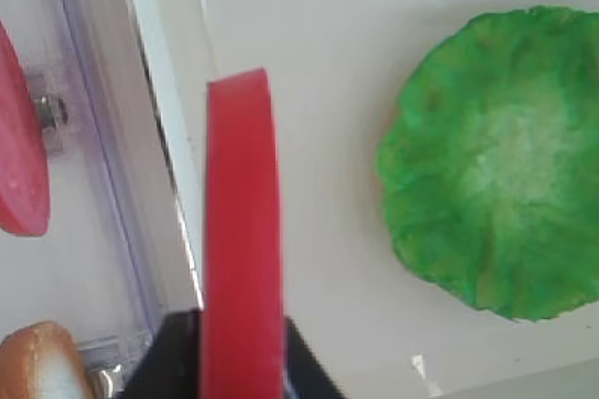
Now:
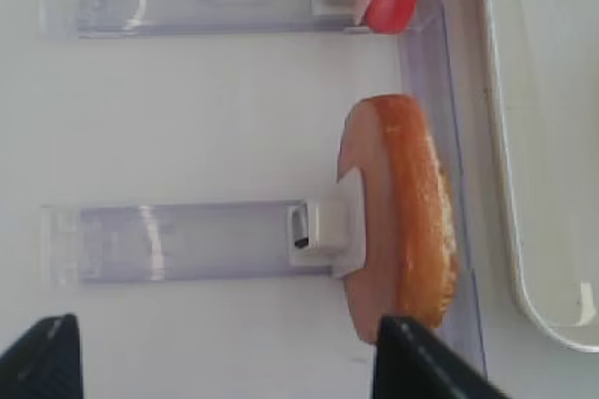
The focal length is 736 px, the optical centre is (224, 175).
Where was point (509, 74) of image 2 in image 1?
hidden
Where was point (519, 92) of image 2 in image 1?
hidden
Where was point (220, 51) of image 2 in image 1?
out of view
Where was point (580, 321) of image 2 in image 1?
out of view
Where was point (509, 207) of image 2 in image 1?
hidden
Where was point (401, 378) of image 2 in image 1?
on the gripper
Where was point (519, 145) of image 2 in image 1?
hidden
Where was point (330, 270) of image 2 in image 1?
out of view
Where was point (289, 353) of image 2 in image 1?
out of view
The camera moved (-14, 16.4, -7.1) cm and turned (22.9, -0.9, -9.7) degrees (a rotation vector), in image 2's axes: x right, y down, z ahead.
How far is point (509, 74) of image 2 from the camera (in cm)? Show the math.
In image 1: hidden, so can't triangulate
Depth by eye ~ 34.6 cm
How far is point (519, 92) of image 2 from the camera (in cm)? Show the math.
In image 1: hidden, so can't triangulate
Depth by eye ~ 34.5 cm
